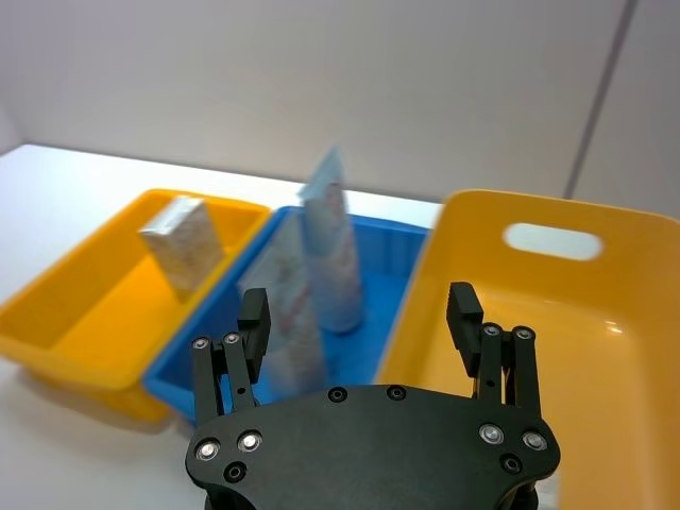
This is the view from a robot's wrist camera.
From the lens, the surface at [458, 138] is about 20.2 in away.
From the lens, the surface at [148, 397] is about 13.2 in away.
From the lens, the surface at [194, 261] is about 16.8 in away.
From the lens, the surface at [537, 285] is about 16.5 in away.
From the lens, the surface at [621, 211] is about 13.3 in away.
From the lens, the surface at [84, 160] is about 29.3 in away.
